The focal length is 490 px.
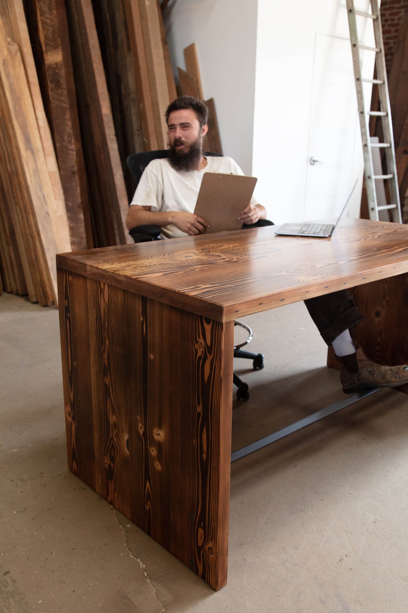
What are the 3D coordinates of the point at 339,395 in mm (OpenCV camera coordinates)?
(650, 426, 2326)

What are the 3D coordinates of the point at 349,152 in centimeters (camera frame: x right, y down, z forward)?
(152, -161, 509)

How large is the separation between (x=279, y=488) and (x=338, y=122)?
13.6 feet

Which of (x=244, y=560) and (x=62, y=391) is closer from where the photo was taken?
(x=244, y=560)

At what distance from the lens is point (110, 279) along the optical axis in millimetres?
1364

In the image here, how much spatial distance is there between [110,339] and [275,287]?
50 cm

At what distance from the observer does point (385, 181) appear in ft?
16.8

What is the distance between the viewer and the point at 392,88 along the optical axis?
5.15 meters

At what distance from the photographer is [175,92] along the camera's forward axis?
4238 mm

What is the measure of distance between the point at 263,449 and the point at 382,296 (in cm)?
102

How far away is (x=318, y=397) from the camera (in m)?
2.30

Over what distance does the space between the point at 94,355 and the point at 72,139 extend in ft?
9.23

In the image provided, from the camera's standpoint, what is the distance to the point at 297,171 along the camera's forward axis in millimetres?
4543

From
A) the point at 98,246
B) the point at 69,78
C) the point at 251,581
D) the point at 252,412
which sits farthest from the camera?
the point at 98,246

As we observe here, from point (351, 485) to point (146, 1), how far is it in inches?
160

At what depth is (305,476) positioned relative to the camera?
1.73 metres

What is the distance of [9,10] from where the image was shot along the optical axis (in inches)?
137

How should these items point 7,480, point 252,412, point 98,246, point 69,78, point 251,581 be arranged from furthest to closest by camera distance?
point 98,246, point 69,78, point 252,412, point 7,480, point 251,581

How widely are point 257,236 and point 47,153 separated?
219 centimetres

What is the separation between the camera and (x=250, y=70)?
389 cm

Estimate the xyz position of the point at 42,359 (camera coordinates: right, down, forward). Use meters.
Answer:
(-0.89, 0.29, 2.67)

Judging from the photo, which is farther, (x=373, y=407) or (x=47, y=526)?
(x=373, y=407)

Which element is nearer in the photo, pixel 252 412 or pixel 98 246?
pixel 252 412
